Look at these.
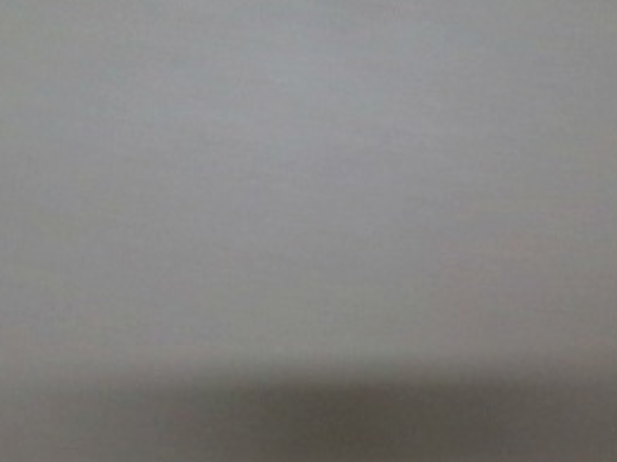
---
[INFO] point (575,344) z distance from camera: 28.7 cm
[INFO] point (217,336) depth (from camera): 28.9 cm
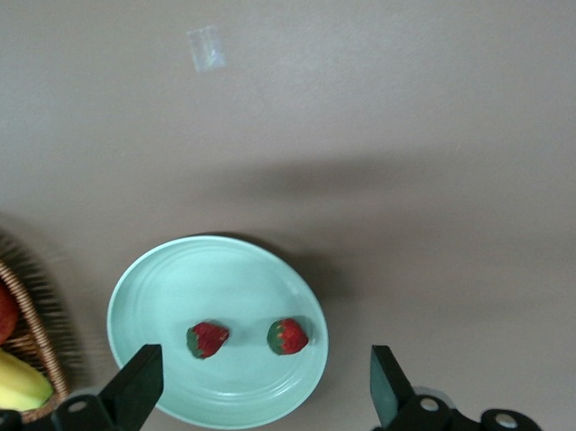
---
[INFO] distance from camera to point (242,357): 33.7 cm
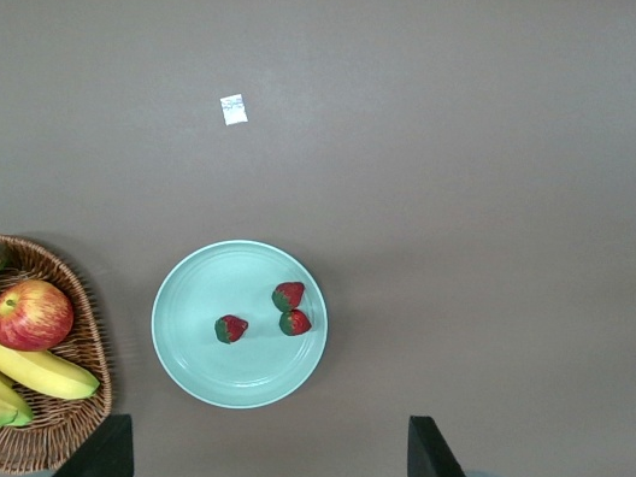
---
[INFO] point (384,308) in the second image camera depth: 31.4 cm
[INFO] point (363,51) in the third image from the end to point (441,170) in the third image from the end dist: 4.3 cm
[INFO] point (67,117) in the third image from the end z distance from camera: 29.0 cm
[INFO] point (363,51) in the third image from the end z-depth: 28.9 cm
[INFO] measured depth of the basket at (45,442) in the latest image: 52.7 cm
